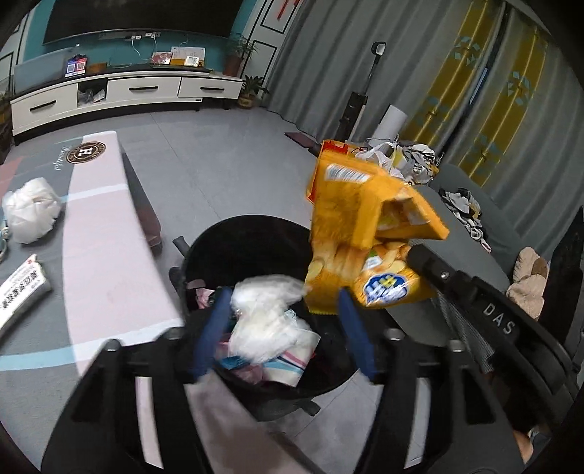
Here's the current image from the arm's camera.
Input: Work out how far the spot at (207, 314) is from the camera's viewpoint. Measure in inches.
Output: 3.6
Input: how far away is the worktop @ (109, 255) from the camera in this shot
Measure in inches.
Output: 7.1
Input: Let me check the distance from the black bin @ (252, 237) to the worktop @ (109, 255). Measure in inches.
Output: 7.2
Input: Please estimate how far the yellow snack bag @ (365, 233) lies from the spot at (229, 112). Measure in inches.
Output: 84.5
Input: In this picture, how far from the camera is the spot at (252, 92) (inches)?
Output: 80.6
Input: Determine the distance from the spot at (252, 92) to the spot at (213, 150). Measure in inches.
Output: 51.6
Input: is the yellow snack bag @ (365, 233) behind the black bin @ (252, 237) depth-wise
Output: No.
Input: Which is the closer of the two, the spot at (229, 112) or the spot at (128, 211)?
Output: spot at (128, 211)
